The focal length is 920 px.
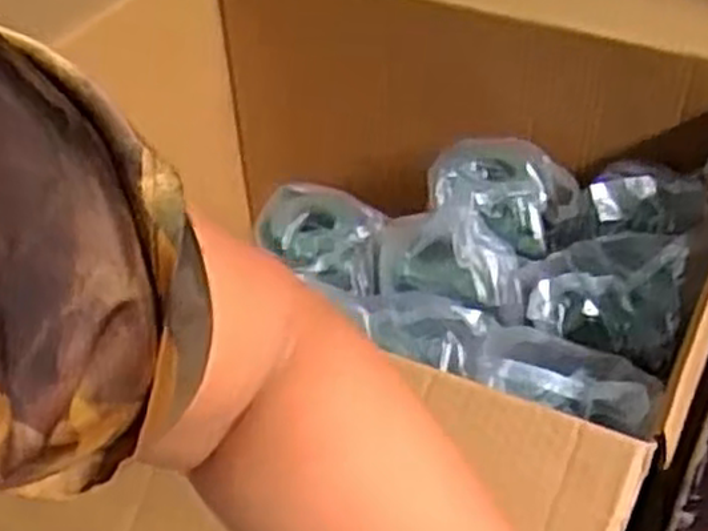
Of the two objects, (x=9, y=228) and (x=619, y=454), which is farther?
(x=619, y=454)

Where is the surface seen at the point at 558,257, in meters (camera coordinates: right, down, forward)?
(0.161, -0.006, 0.717)

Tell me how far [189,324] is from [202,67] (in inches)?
32.44

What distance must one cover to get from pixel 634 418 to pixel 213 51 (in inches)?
26.28

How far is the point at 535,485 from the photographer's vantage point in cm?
47.8

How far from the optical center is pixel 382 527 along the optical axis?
295mm

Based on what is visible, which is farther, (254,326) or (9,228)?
(254,326)

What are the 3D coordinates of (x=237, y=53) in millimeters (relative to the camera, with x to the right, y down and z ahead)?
(-123, -225, 1025)

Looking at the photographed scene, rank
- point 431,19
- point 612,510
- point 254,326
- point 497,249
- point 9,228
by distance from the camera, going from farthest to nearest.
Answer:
point 431,19 → point 497,249 → point 612,510 → point 254,326 → point 9,228

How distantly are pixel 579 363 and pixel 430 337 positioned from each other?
0.335ft

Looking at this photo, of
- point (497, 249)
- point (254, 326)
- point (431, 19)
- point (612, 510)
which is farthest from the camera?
point (431, 19)

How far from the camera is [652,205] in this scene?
2.457 ft

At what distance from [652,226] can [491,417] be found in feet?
1.06

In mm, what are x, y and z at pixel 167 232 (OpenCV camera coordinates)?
(-49, -8, 251)

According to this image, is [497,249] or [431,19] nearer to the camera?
[497,249]

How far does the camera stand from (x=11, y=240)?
0.21 metres

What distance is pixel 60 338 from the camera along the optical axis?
0.22m

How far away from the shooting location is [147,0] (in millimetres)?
1008

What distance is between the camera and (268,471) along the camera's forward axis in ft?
1.01

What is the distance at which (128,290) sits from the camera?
0.22m

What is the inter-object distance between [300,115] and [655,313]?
0.52 m

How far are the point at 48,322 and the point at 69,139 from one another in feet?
0.14

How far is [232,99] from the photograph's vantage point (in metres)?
1.07
